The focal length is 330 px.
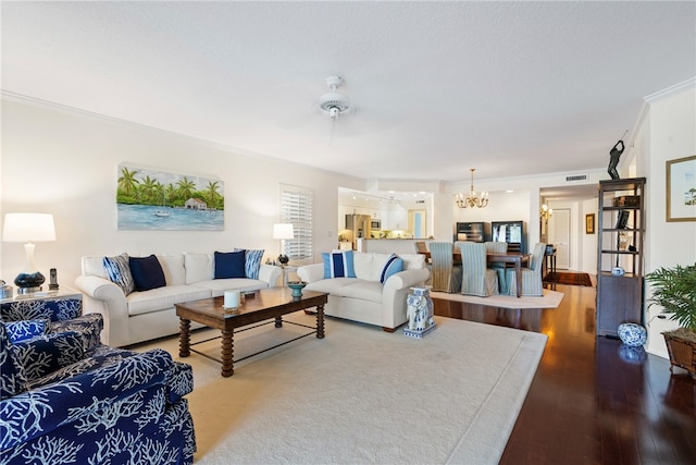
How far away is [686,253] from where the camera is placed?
2.97 m

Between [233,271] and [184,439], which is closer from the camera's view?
[184,439]

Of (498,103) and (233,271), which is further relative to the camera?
(233,271)

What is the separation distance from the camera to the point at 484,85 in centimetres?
296

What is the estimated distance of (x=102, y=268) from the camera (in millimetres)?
3488

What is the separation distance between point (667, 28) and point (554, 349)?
2.78m

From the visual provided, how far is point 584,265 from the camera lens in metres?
9.70

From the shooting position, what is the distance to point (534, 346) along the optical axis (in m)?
3.38

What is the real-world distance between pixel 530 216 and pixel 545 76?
5.51 meters

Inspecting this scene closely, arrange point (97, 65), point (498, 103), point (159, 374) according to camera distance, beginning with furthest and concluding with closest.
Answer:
point (498, 103) > point (97, 65) > point (159, 374)

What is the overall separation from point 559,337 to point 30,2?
5260mm

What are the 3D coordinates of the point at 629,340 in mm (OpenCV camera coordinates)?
(2876, 1101, 3371)

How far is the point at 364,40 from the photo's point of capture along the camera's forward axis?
2256mm

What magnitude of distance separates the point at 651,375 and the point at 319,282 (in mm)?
3434

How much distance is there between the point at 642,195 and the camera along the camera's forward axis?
3535 millimetres

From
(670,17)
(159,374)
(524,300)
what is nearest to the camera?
(159,374)

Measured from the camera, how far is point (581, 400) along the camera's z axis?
2314 mm

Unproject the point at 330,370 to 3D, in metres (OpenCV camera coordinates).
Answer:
(-0.15, 1.16, 2.77)

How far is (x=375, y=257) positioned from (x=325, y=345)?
1.65m

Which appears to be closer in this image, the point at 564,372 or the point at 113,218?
the point at 564,372

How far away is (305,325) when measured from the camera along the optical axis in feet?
13.4

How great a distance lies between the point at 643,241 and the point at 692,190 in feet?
2.65

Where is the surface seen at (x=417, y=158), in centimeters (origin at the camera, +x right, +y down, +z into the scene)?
(123, -131, 586)
